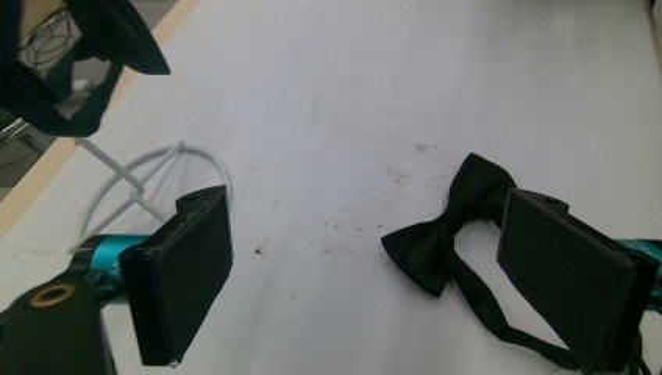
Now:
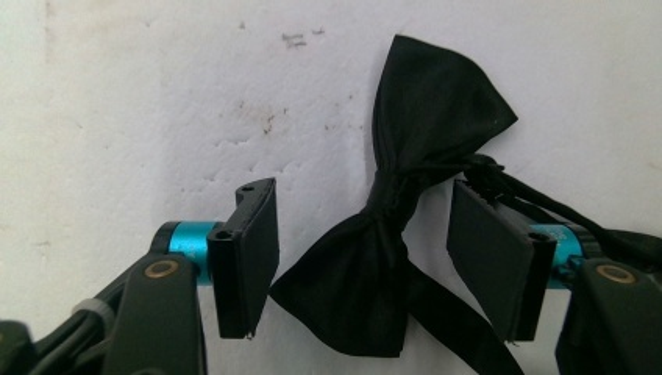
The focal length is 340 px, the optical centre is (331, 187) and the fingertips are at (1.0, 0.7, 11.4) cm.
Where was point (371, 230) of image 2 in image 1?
[437, 227]
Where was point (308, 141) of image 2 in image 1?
[416, 190]
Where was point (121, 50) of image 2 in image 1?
[340, 134]
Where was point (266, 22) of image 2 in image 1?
[410, 137]
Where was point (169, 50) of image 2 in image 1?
[361, 139]
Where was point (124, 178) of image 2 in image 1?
[322, 184]
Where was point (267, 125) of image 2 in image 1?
[398, 179]
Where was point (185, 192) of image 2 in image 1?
[349, 197]
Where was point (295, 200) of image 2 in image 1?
[402, 214]
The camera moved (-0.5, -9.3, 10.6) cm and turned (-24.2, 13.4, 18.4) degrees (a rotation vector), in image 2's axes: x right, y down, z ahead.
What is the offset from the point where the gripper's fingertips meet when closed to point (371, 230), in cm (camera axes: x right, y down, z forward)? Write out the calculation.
Same point in image 1: (437, 227)
Lens distortion: small
Without the rotation = (437, 227) rotated by (24.2, -13.4, -18.4) degrees = (342, 59)
Parallax in y = 59 - 230 = -171 px
Pixels from centre = 59 - 187 = -128 px
Depth = (focal length · move down - pixels from centre · move ahead) / parallax = (340 · (-9.3) - (-128) · 10.6) / (-171) = (-3162 - (-1356.8)) / (-171) = -1805.2 / (-171) = 10.6 cm
Right of the camera = (x - centre x) · depth / focal length = (371 - 331) · 10.6 / 340 = 1.2 cm
Down from the camera = (y - centre y) · depth / focal length = (230 - 187) · 10.6 / 340 = 1.3 cm
From the fingertips = (right, down, depth) - fingertips = (1.2, 1.3, 10.6) - (1.0, 0.7, 11.4) = (0.2, 0.6, -0.8) cm
Would closing now pinch that exact spot? yes
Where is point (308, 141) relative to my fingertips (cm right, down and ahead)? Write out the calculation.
Same point in image 1: (416, 190)
Lens distortion: small
Without the rotation = (416, 190) rotated by (24.2, -13.4, -18.4) degrees = (311, 25)
Parallax in y = 25 - 141 = -116 px
Pixels from centre = 25 - 187 = -162 px
Depth = (focal length · move down - pixels from centre · move ahead) / parallax = (340 · (-9.3) - (-162) · 10.6) / (-116) = (-3162 - (-1717.2)) / (-116) = -1444.8 / (-116) = 12.5 cm
Right of the camera = (x - centre x) · depth / focal length = (308 - 331) · 12.5 / 340 = -0.8 cm
Down from the camera = (y - centre y) · depth / focal length = (141 - 187) · 12.5 / 340 = -1.7 cm
From the fingertips = (right, down, depth) - fingertips = (-0.8, -1.7, 12.5) - (1.0, 0.7, 11.4) = (-1.8, -2.4, 1.1) cm
Would closing now pinch that exact spot? no
